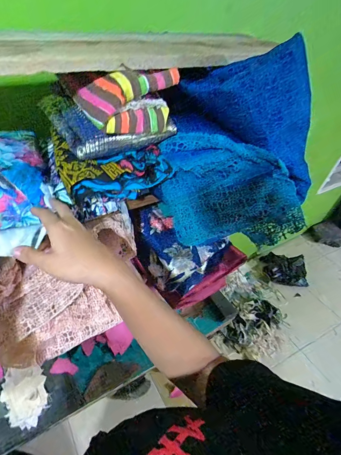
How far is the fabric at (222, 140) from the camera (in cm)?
43.2
